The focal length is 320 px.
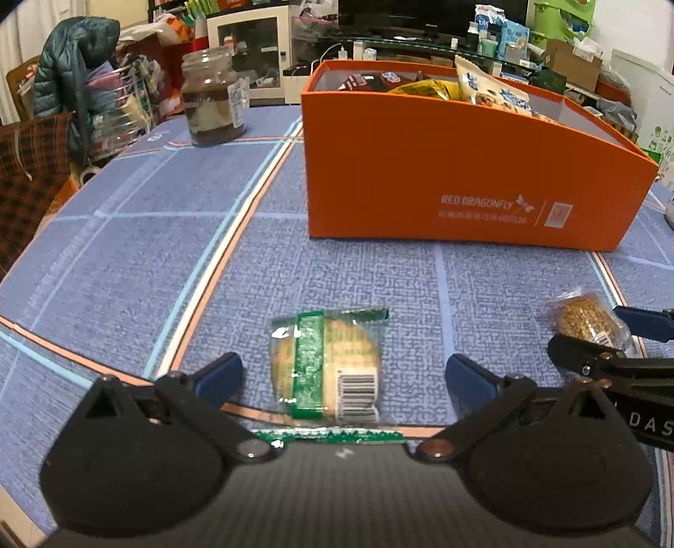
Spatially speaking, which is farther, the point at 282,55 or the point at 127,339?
the point at 282,55

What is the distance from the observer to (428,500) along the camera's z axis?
0.144 ft

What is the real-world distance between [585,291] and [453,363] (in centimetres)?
15.0

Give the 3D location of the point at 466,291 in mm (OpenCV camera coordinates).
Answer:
(75, 7, 189)

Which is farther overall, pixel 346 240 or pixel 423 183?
pixel 346 240

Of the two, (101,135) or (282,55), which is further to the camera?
(282,55)

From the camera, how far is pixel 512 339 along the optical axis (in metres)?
0.163

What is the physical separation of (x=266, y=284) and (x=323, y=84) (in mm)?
194

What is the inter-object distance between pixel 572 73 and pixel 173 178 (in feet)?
5.863

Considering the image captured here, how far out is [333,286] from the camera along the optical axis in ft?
0.627

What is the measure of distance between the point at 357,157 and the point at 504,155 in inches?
3.56

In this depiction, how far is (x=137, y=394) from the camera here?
7.7 cm

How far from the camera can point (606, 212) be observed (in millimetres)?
186

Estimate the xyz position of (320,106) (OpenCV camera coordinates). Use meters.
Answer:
(-0.015, -0.093, 0.149)

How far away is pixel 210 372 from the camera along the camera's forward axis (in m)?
0.107

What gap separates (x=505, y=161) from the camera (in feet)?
0.547

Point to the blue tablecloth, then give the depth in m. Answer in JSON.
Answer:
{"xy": [127, 253], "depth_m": 0.213}

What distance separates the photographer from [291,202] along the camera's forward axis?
25.4cm

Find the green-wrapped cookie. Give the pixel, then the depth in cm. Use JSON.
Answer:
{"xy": [327, 365], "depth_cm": 13.3}
